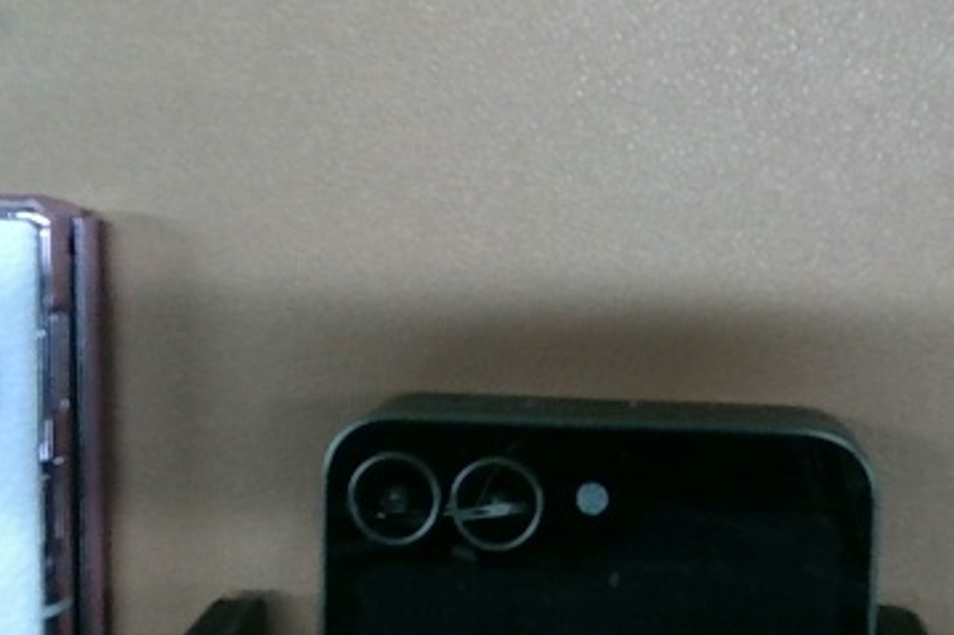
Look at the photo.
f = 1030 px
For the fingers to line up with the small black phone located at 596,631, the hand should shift 6 mm to the right.
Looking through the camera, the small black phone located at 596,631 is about 131 mm away.
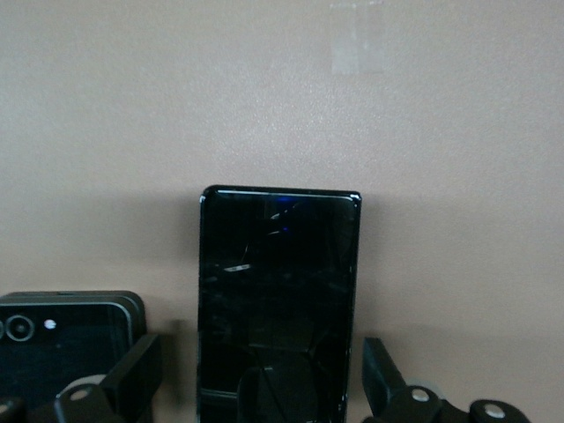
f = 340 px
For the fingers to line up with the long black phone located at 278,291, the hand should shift 7 mm to the right.
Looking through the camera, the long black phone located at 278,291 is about 149 mm away.
